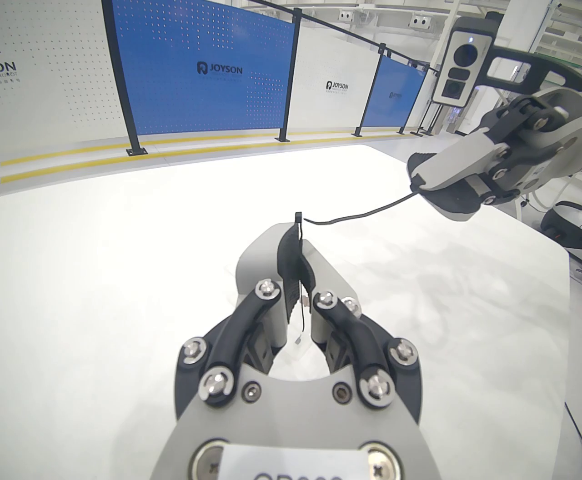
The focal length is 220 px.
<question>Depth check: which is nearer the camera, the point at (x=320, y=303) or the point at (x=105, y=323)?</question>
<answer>The point at (x=320, y=303)</answer>
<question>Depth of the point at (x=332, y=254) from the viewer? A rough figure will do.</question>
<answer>285 millimeters</answer>
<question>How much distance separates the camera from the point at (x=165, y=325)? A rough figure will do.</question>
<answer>181 millimeters</answer>
